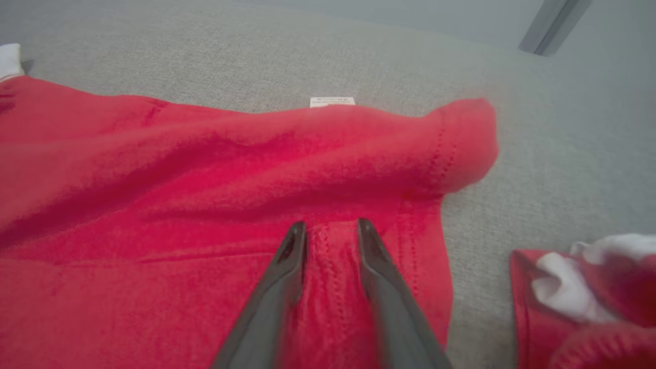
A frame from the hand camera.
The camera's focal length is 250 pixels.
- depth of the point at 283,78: 17.7 cm
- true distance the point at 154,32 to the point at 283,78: 16.0 cm
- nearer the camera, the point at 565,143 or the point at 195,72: the point at 565,143
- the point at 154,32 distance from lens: 23.1 cm
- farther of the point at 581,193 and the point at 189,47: the point at 189,47
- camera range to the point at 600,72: 19.5 cm
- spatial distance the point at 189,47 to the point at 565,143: 28.0 cm
